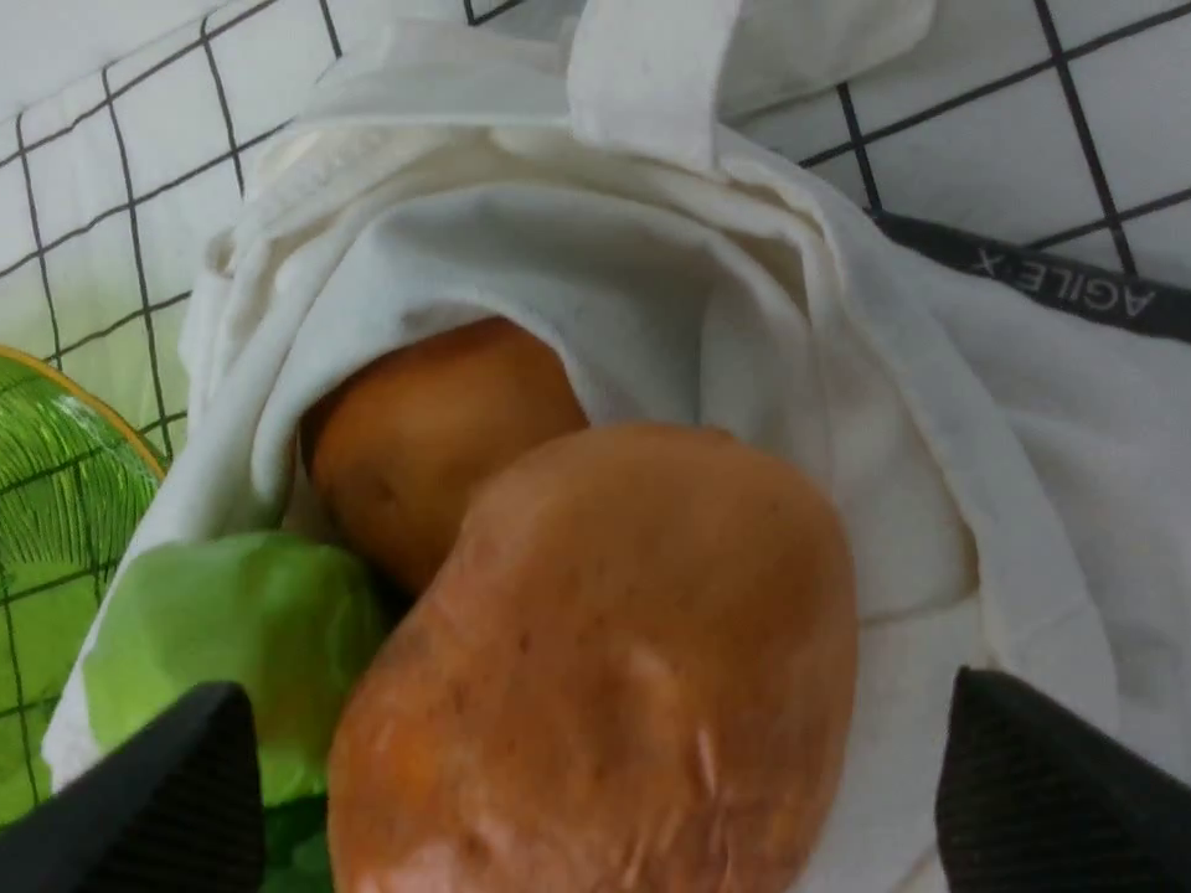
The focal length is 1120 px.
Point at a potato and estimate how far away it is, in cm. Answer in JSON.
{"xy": [460, 401], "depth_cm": 17.6}
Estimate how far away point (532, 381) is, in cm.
17.7
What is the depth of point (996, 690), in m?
0.107
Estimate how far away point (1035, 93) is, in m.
0.272
